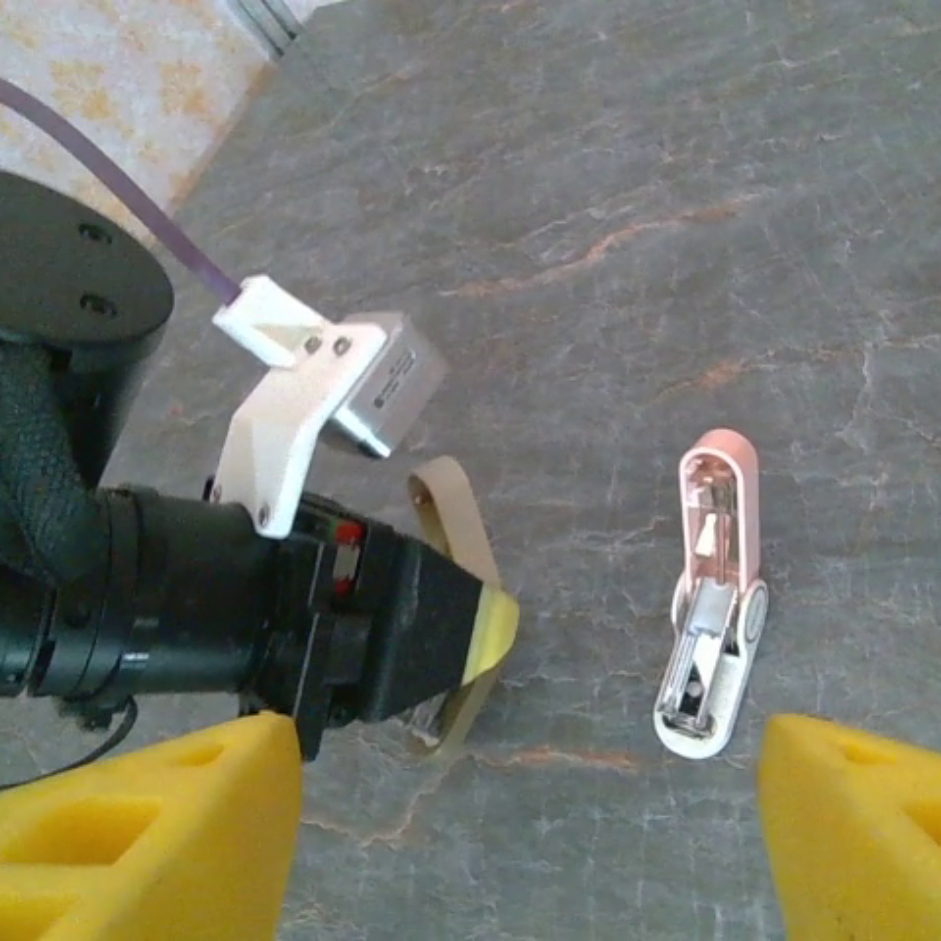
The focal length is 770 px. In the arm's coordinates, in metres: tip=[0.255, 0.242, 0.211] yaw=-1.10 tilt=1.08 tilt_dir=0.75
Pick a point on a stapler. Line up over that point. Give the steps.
Stapler: pixel (708, 636)
Where the gripper would land: (812, 866)
Offset right in the image ≈ -0.018 m
Offset up in the image ≈ 0.072 m
Image right, in the arm's axes = (cos(yaw), sin(yaw)) = (cos(-1.10), sin(-1.10)) = (0.454, -0.891)
Image up, in the arm's axes = (-sin(yaw), cos(yaw)) = (0.891, 0.454)
Move = offset right × image right + offset up × image up = -0.018 × (0.454, -0.891) + 0.072 × (0.891, 0.454) = (0.056, 0.049) m
Target = tip + move = (0.255, 0.242) + (0.056, 0.049) = (0.311, 0.291) m
Length of the move = √(0.056² + 0.049²) = 0.074 m
Lined up before the move (within 0.02 m)? 0.074 ≥ 0.02, so no
